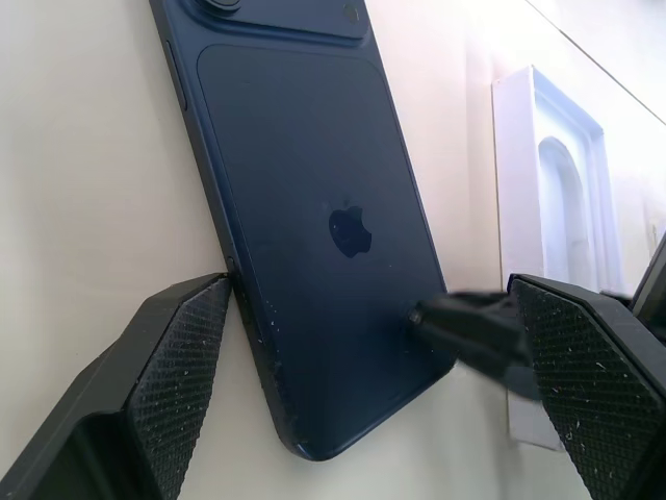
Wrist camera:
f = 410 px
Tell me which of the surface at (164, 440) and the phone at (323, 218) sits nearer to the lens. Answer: Closer: the surface at (164, 440)
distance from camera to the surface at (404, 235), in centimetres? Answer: About 14.0 cm from the camera.
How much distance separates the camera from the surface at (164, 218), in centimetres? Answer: 9.6 cm.
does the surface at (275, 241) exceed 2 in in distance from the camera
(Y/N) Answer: Y
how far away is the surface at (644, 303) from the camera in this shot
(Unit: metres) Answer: Looks like 0.131 m.
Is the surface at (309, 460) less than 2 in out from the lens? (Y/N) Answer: N
